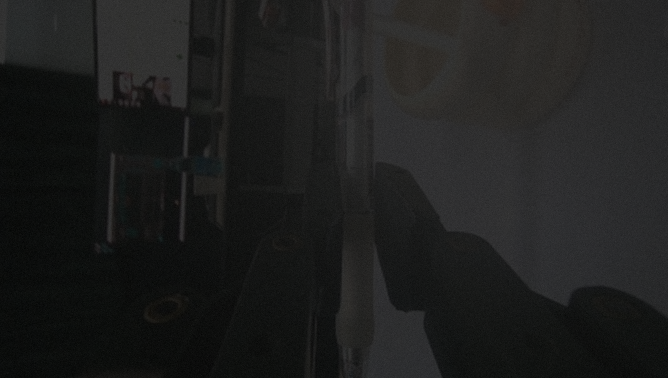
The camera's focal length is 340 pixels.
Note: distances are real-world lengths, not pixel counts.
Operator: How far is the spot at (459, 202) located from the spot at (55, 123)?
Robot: 212.8 cm.
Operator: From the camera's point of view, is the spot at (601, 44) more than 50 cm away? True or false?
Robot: False.
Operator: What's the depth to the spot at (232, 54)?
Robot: 104.9 cm.
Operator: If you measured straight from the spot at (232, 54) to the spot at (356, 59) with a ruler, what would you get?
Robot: 107.9 cm.
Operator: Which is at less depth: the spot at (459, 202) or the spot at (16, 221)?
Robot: The spot at (459, 202).
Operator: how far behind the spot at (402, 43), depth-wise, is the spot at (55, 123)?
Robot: 148.3 cm.
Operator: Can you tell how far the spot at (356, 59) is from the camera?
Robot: 9.1 cm.
